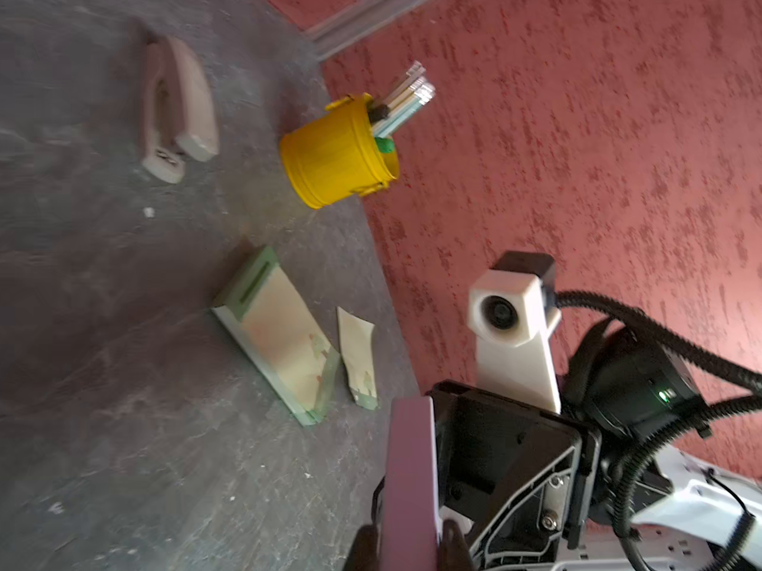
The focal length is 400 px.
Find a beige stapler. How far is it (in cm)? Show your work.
Pixel: (181, 130)
Edges: (142, 109), (213, 109)
Apparent size = 213 - 142 = 71 px
True size ≈ 5.1 cm
Distance from the camera = focal length × true size / apparent size = 400 × 5.1 / 71 = 28.7 cm
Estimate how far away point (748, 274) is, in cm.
64.1
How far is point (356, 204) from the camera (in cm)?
68.1
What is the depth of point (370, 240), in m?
0.700
